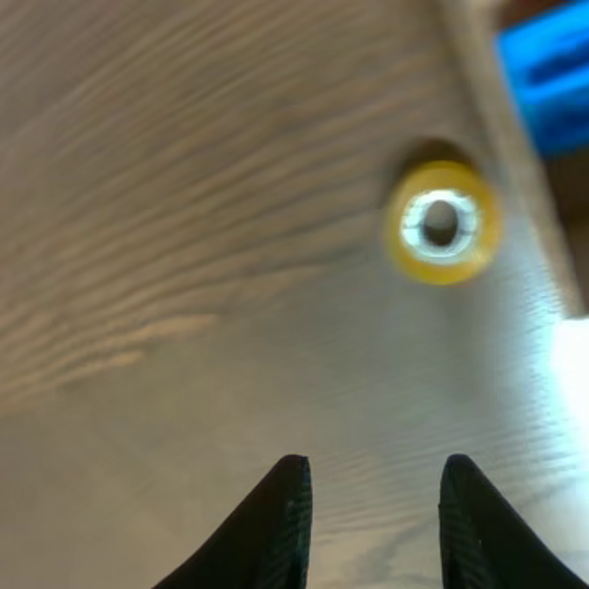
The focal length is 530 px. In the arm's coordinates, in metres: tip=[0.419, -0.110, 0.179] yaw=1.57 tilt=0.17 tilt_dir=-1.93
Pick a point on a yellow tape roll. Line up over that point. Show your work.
Yellow tape roll: pixel (440, 252)
Where the gripper would land: (426, 224)
Gap right in the picture ≈ 0.008 m
Gap up in the picture ≈ -0.011 m
Picture right, in the arm's axes = (cos(yaw), sin(yaw)) = (cos(1.57), sin(1.57)) = (0.001, 1.000)
Picture up, in the arm's axes = (-sin(yaw), cos(yaw)) = (-1.000, 0.001)
Move = gap right × picture right + gap up × picture up = 0.008 × (0.001, 1.000) + (-0.011) × (-1.000, 0.001) = (0.011, 0.008) m
Goal = tip + move = (0.419, -0.110) + (0.011, 0.008) = (0.430, -0.102) m
Length of the move = √(0.011² + 0.008²) = 0.014 m
Lined up before the move (within 0.02 m)? 0.014 < 0.02, so yes
